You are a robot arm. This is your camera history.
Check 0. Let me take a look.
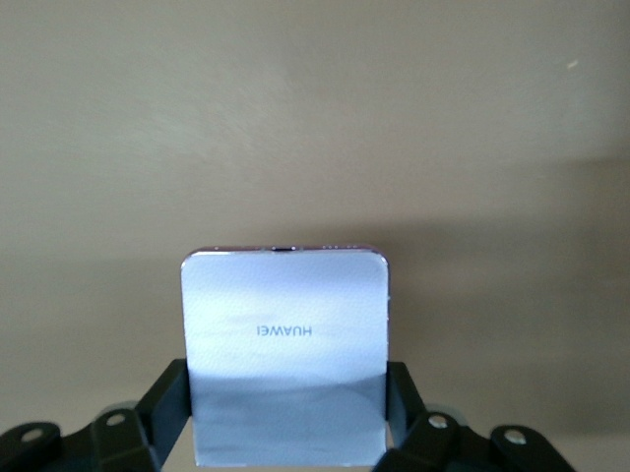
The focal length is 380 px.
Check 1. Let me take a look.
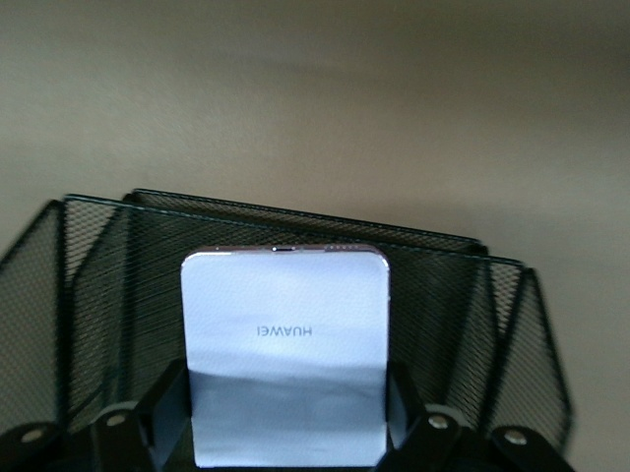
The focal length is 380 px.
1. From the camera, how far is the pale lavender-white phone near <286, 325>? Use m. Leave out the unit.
0.136
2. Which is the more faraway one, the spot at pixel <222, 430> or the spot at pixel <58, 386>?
spot at pixel <58, 386>
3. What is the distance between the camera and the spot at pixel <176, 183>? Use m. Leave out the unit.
0.260
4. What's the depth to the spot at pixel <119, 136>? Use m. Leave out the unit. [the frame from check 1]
0.255
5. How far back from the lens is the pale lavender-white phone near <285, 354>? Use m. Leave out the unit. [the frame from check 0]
0.140
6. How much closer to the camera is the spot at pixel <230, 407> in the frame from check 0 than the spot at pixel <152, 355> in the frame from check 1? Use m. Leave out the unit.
0.136
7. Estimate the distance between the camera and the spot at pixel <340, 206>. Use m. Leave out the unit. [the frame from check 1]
0.261
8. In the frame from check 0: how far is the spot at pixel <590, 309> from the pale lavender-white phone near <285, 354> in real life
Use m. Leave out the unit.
0.256
